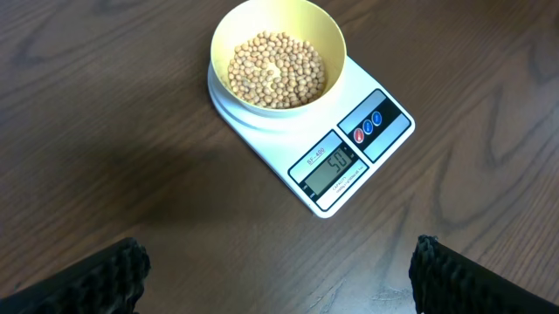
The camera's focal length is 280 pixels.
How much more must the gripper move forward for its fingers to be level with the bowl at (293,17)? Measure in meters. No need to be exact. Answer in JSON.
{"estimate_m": 0.25}
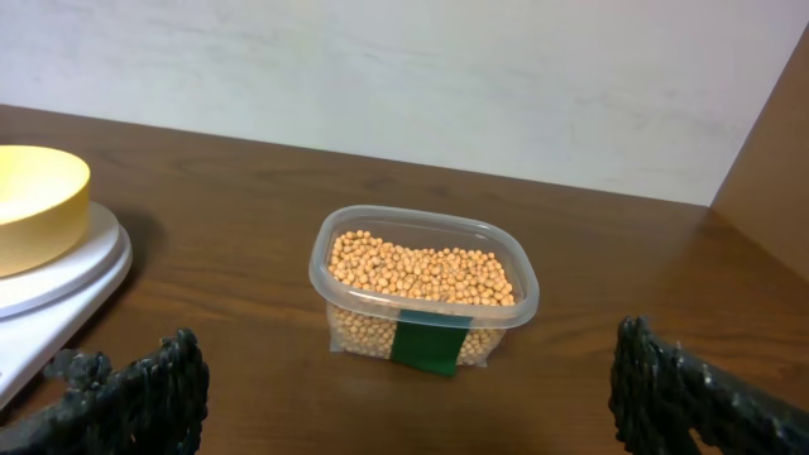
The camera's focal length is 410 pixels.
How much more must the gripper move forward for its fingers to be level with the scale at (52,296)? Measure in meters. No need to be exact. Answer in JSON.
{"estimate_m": 0.15}
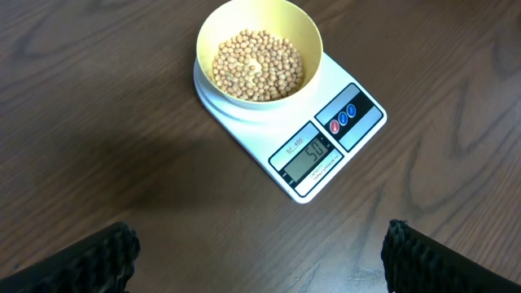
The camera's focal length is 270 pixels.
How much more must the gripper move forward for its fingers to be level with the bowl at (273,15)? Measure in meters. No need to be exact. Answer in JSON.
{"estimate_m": 0.25}
